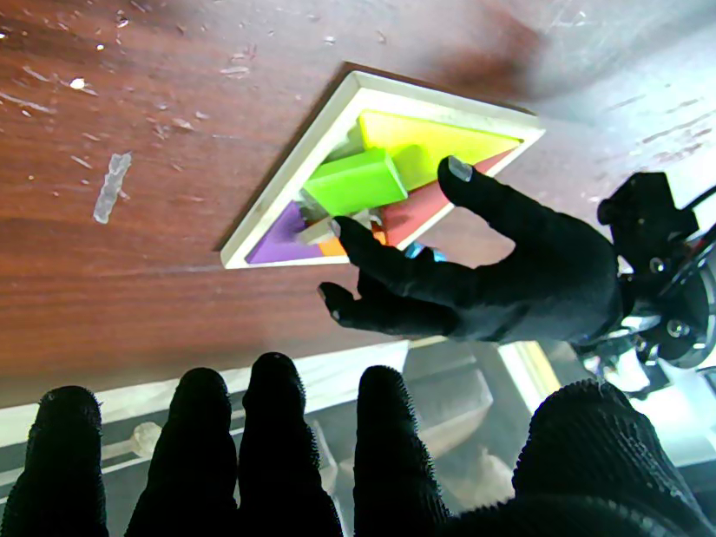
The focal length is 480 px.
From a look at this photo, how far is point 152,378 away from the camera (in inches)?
20.91

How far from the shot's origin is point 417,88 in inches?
9.54

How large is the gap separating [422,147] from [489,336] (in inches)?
4.60

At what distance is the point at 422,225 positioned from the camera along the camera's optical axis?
1.309ft

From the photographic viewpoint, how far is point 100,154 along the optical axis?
0.647ft

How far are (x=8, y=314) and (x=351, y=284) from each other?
0.303 m

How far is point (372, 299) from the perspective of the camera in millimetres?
301

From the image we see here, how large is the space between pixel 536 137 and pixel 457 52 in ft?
0.379

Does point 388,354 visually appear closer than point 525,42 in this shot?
No

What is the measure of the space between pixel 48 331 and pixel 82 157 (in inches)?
7.95

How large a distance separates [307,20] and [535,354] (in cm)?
110.1

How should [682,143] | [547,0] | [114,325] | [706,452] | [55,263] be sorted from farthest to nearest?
1. [706,452]
2. [682,143]
3. [114,325]
4. [55,263]
5. [547,0]

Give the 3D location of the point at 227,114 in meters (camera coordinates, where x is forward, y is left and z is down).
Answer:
(0.208, 0.059, -0.070)

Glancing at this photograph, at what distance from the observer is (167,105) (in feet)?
0.619

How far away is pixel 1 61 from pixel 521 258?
25.4 centimetres

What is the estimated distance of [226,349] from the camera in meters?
0.530

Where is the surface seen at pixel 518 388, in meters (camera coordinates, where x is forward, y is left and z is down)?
(1.078, -0.335, 0.256)

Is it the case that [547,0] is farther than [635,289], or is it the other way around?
[635,289]

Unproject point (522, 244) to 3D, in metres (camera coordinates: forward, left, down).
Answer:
(0.278, -0.088, -0.013)

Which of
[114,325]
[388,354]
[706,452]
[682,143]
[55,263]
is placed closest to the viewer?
[55,263]

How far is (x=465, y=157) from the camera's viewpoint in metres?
0.320

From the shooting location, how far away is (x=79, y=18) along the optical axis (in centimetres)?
14.2

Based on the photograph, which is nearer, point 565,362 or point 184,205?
point 184,205
